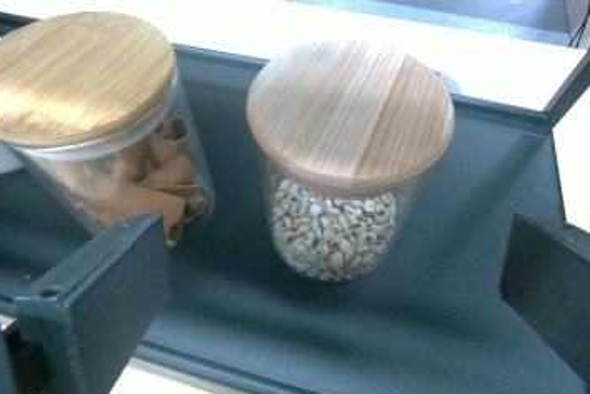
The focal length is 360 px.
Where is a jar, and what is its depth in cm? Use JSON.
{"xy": [74, 94], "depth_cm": 11.6}
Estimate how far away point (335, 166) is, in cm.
10.4
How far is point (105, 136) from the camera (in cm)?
11.2
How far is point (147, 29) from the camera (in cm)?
13.6
